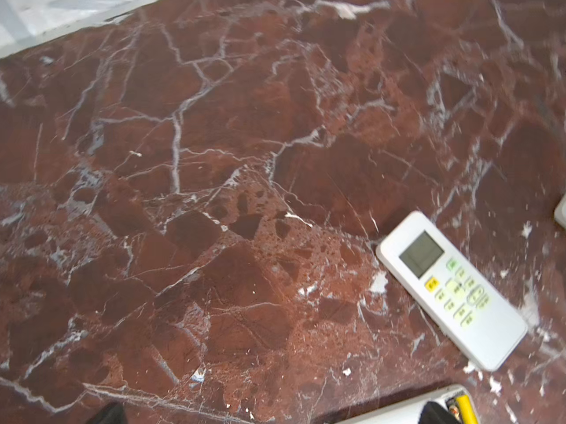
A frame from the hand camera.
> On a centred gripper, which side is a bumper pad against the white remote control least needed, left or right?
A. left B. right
A
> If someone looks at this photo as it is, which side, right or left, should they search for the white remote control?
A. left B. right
B
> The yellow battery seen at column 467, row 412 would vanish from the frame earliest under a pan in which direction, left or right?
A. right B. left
B
